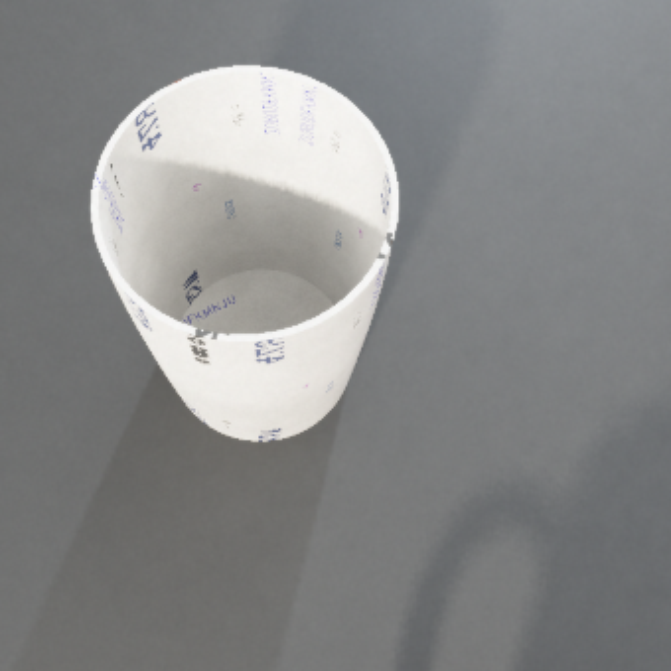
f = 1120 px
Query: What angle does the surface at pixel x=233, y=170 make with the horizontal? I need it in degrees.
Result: 87 degrees.
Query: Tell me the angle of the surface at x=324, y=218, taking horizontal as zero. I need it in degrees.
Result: 86 degrees.
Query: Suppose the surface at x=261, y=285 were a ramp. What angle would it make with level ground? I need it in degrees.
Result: 0 degrees.
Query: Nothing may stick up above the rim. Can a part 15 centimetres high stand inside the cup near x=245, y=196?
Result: No.
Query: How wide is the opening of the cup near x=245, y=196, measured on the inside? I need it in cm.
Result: 7 centimetres.
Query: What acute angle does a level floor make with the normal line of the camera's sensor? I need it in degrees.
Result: 70 degrees.
